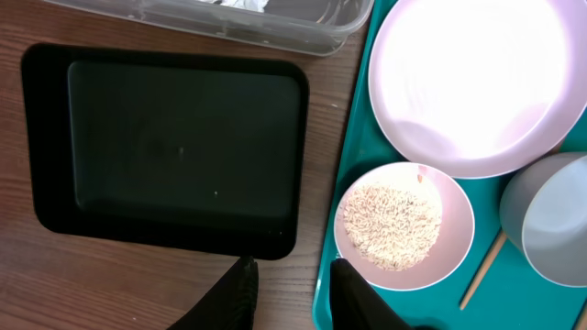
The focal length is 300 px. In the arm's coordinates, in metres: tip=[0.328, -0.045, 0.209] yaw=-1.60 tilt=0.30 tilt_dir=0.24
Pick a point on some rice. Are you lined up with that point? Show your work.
Rice: at (392, 214)
Going straight down, the gripper lands at: (310, 163)
Offset right in the picture ≈ 0.081 m
Offset up in the picture ≈ -0.046 m
Picture right, in the arm's axes = (cos(yaw), sin(yaw)) = (cos(-1.60), sin(-1.60)) = (-0.029, -1.000)
Picture up, in the arm's axes = (-sin(yaw), cos(yaw)) = (1.000, -0.029)
Move = offset right · picture right + offset up · picture up = 0.081 · (-0.029, -1.000) + (-0.046) · (1.000, -0.029) = (-0.048, -0.080) m
Goal = tip + move = (0.328, -0.045) + (-0.048, -0.080) = (0.280, -0.125) m
Distance to move = √((-0.048)² + (-0.080)²) = 0.093 m
Lined up (within 0.02 m)? 0.093 ≥ 0.02, so no
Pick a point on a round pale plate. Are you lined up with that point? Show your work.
Round pale plate: at (478, 68)
Going straight down, the gripper lands at: (310, 163)
Offset right in the picture ≈ 0.152 m
Offset up in the picture ≈ 0.093 m
Picture right, in the arm's axes = (cos(yaw), sin(yaw)) = (cos(-1.60), sin(-1.60)) = (-0.029, -1.000)
Picture up, in the arm's axes = (-sin(yaw), cos(yaw)) = (1.000, -0.029)
Move = offset right · picture right + offset up · picture up = 0.152 · (-0.029, -1.000) + 0.093 · (1.000, -0.029) = (0.089, -0.155) m
Goal = tip + move = (0.328, -0.045) + (0.089, -0.155) = (0.417, -0.200) m
Distance to move = √(0.089² + (-0.155)²) = 0.179 m
Lined up (within 0.02 m)? 0.179 ≥ 0.02, so no
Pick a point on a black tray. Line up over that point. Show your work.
Black tray: at (166, 131)
Going straight down, the gripper lands at: (310, 163)
Offset right in the picture ≈ -0.152 m
Offset up in the picture ≈ 0.031 m
Picture right, in the arm's axes = (cos(yaw), sin(yaw)) = (cos(-1.60), sin(-1.60)) = (-0.029, -1.000)
Picture up, in the arm's axes = (-sin(yaw), cos(yaw)) = (1.000, -0.029)
Move = offset right · picture right + offset up · picture up = -0.152 · (-0.029, -1.000) + 0.031 · (1.000, -0.029) = (0.035, 0.151) m
Goal = tip + move = (0.328, -0.045) + (0.035, 0.151) = (0.363, 0.106) m
Distance to move = √(0.035² + 0.151²) = 0.155 m
Lined up to begin with (within 0.02 m)? 0.155 ≥ 0.02, so no
